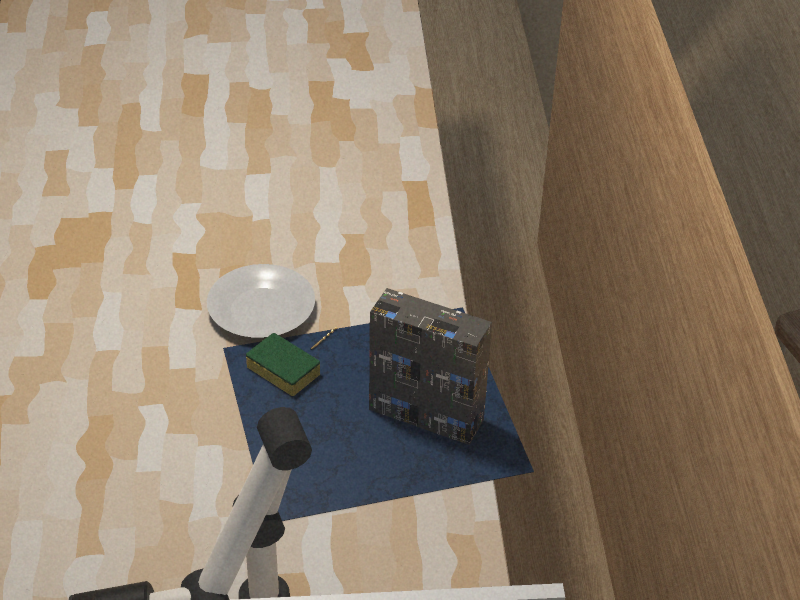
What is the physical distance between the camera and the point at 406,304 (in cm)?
222.2

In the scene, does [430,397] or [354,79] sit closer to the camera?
[430,397]

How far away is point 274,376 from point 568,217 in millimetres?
1301

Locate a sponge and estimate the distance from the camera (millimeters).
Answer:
(283, 364), 2381 millimeters

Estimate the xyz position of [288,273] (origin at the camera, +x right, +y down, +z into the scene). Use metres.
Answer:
(-0.192, -0.046, 2.559)

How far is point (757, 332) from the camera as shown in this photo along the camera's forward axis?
2.08 metres

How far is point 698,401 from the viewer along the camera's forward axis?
240.2 cm

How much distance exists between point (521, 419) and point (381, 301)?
52.17 inches

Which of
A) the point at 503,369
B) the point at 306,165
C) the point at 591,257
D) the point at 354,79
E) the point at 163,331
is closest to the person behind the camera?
the point at 163,331

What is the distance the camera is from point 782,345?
309.8 centimetres

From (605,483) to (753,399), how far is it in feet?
3.58

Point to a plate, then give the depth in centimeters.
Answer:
[260,300], 253.3 centimeters

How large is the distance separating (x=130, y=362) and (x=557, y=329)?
1515mm

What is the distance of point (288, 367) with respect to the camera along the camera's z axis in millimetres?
2376

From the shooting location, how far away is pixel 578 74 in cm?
330.3

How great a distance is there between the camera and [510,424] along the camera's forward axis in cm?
233.8

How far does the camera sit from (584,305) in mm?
3331

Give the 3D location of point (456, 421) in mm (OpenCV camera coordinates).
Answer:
(87, 186, 2281)
